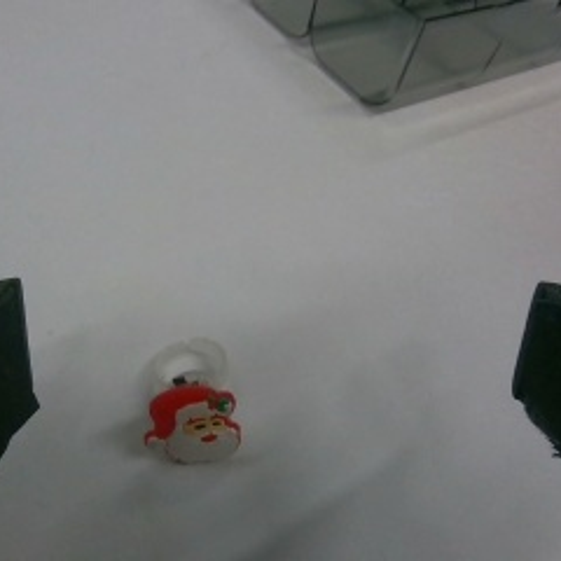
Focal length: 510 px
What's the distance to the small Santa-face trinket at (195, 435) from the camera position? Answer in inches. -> Approximately 4.8 inches.
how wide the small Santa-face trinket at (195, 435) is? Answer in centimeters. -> It measures about 1.9 centimeters.
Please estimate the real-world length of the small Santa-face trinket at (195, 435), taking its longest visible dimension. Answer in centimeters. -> around 3.4 centimeters
